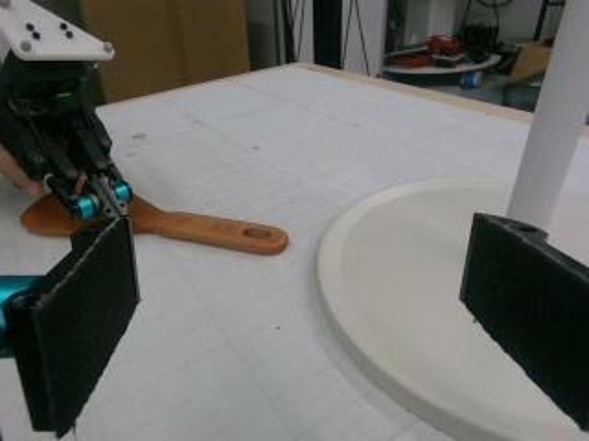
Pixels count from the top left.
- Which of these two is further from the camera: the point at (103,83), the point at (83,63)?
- the point at (103,83)
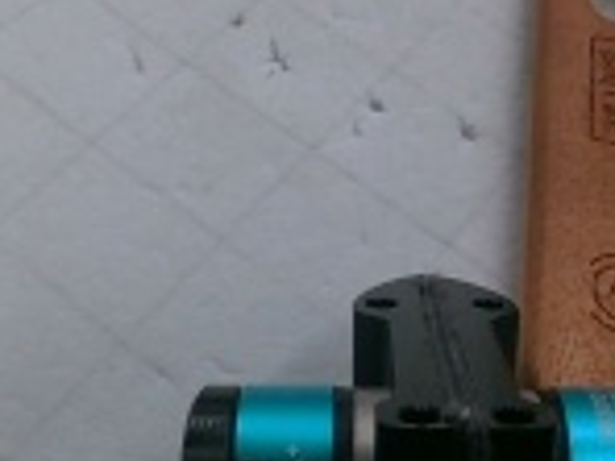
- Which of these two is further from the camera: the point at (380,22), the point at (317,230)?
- the point at (380,22)
